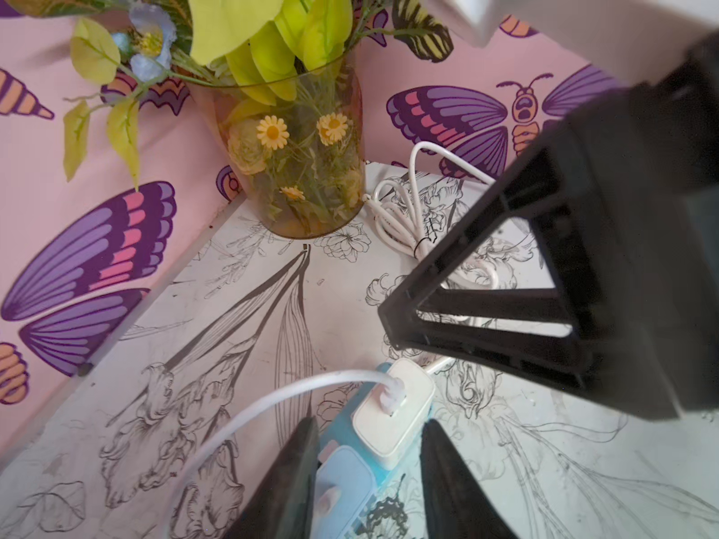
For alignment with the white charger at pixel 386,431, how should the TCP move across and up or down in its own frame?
Right by 0.8 cm, then down by 5.1 cm
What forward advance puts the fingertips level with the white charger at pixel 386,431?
Roughly 3.8 cm
